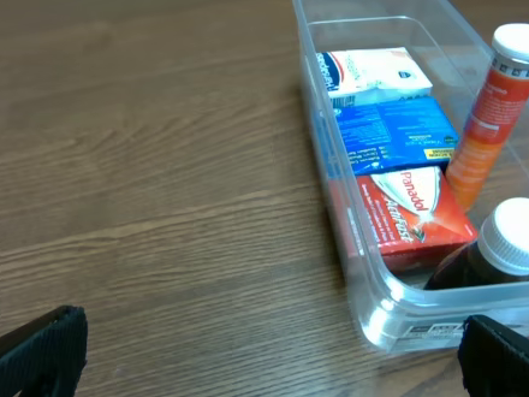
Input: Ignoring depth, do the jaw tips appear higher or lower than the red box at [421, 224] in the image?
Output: lower
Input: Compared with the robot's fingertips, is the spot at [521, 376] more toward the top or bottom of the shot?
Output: bottom
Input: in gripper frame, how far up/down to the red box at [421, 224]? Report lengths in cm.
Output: 6.5 cm down
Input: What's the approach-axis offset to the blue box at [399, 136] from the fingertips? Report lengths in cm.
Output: 23.5 cm
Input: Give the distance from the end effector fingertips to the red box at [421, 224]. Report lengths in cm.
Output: 19.9 cm
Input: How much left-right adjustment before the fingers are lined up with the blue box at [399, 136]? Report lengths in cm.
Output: 10.4 cm right
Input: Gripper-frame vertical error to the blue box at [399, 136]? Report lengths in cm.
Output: 2.8 cm down
